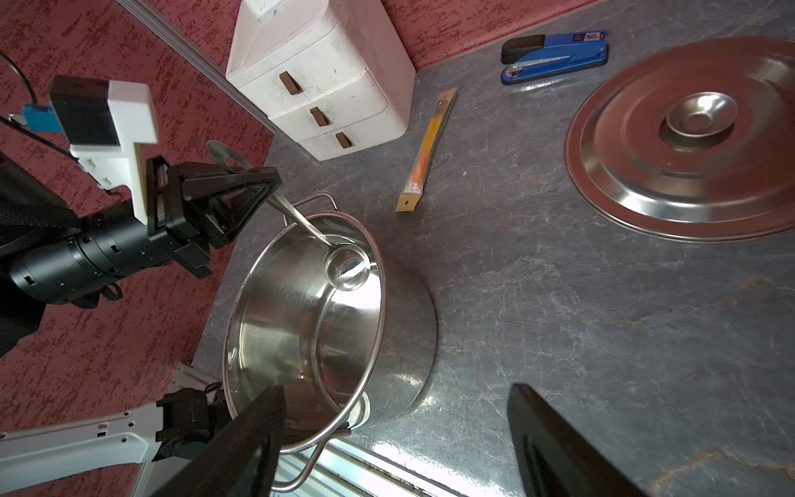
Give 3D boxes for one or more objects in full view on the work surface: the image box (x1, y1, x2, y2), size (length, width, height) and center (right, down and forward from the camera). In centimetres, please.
- yellow packaged tool: [395, 87, 459, 212], [25.9, 3.9, 1.6], [6.2, -18.1, 53.5] cm

